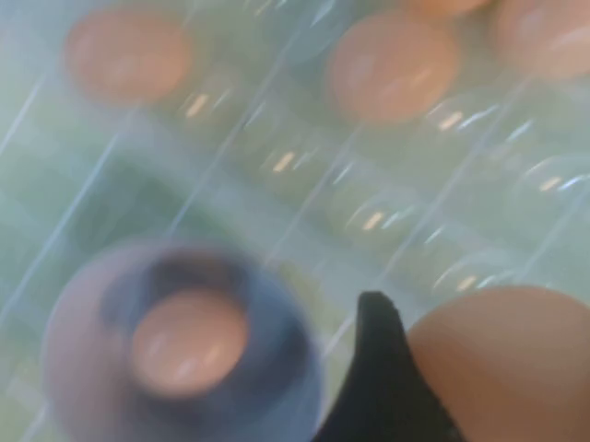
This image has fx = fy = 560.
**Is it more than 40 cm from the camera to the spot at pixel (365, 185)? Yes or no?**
No

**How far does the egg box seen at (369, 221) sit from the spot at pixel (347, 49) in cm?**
7.8

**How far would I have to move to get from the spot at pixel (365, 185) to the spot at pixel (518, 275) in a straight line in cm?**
7.9

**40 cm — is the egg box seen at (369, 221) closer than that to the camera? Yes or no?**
Yes

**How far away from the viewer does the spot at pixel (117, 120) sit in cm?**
27.7

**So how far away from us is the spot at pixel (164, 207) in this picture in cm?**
27.5

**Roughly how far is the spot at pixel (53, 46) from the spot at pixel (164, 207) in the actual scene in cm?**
9.8

